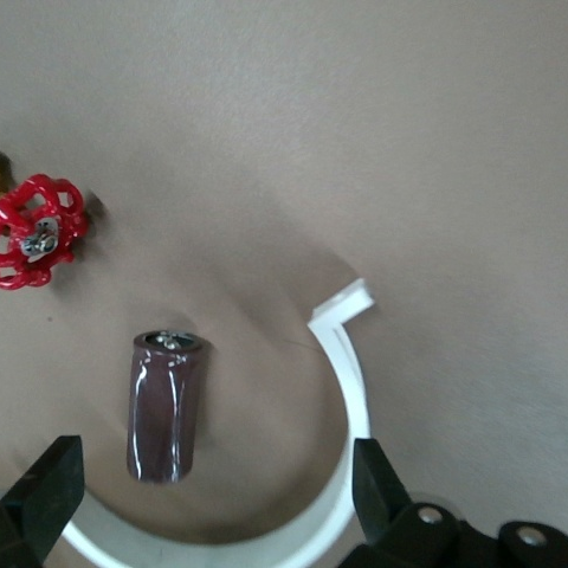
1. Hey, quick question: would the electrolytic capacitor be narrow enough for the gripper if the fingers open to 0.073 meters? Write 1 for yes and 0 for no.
1
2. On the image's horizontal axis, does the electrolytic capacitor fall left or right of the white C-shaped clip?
Left
